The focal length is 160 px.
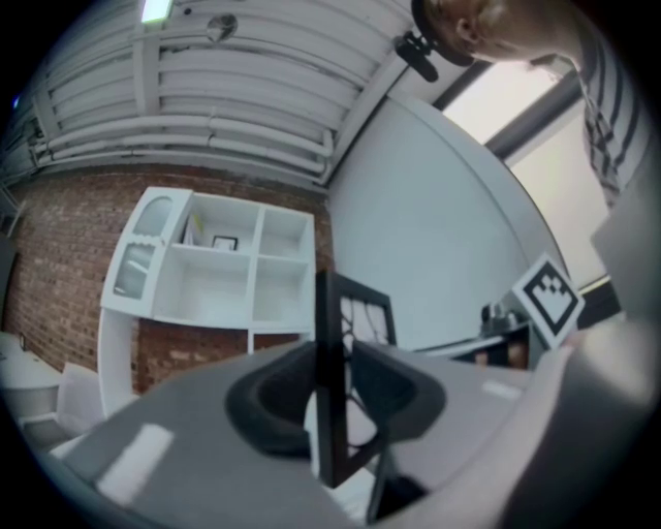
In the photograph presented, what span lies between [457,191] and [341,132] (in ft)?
3.68

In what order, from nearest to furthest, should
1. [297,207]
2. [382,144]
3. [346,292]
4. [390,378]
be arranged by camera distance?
[390,378] → [346,292] → [382,144] → [297,207]

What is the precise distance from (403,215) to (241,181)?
1272 mm

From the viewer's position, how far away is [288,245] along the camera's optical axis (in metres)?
1.01

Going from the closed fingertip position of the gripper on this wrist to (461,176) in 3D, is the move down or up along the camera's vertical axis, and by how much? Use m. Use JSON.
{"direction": "up", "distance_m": 0.410}

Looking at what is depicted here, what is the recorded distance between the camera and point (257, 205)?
76.7cm

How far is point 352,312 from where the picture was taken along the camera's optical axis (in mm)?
123

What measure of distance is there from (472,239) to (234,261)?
1.01m

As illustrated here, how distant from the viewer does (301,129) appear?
111.5 centimetres

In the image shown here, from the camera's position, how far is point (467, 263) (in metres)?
0.46

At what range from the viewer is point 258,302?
2.570ft

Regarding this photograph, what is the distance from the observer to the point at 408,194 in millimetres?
712

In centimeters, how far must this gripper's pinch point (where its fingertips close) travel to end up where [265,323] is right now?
56.7

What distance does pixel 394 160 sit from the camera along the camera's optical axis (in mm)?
796

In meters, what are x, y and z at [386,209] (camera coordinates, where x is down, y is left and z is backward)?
(-0.314, -0.314, -0.838)

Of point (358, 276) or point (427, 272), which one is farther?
point (358, 276)

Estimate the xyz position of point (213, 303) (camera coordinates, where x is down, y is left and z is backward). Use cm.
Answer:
(20.6, 62.1, -68.9)

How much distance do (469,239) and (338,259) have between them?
0.90 meters

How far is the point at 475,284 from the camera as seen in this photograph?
0.43 metres

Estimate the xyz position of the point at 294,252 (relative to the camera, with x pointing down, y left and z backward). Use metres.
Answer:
(-0.075, 0.246, -1.015)

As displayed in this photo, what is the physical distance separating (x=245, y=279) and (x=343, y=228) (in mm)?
798

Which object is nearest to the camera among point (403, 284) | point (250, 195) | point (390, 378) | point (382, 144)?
point (390, 378)

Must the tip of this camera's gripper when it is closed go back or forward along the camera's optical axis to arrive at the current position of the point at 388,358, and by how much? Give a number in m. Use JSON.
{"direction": "back", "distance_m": 0.030}

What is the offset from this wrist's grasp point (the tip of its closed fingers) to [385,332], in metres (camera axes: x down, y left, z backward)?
(0.017, -0.047, -0.038)

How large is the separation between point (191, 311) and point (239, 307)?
0.26 meters

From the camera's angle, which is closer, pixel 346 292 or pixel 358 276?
pixel 346 292

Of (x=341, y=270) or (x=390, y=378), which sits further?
(x=341, y=270)
